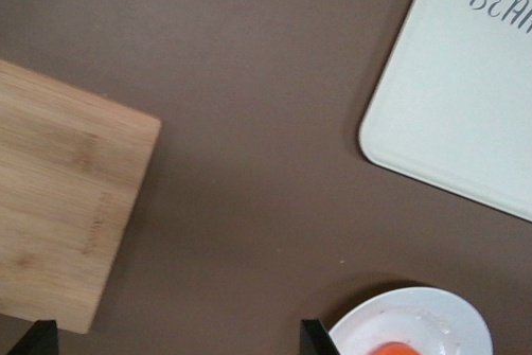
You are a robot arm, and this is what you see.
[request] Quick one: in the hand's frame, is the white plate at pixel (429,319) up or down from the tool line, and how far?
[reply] 13.7 centimetres down
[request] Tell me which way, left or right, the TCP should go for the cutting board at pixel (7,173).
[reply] Left
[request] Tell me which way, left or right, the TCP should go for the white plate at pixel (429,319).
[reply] Right
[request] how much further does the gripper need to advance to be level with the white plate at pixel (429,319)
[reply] About 30.3 centimetres
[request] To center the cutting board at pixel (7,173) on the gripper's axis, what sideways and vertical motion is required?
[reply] 17.4 centimetres left and 4.3 centimetres up
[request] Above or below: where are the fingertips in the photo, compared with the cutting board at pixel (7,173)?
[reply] Below
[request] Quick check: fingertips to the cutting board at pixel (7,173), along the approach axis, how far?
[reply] About 22.0 centimetres
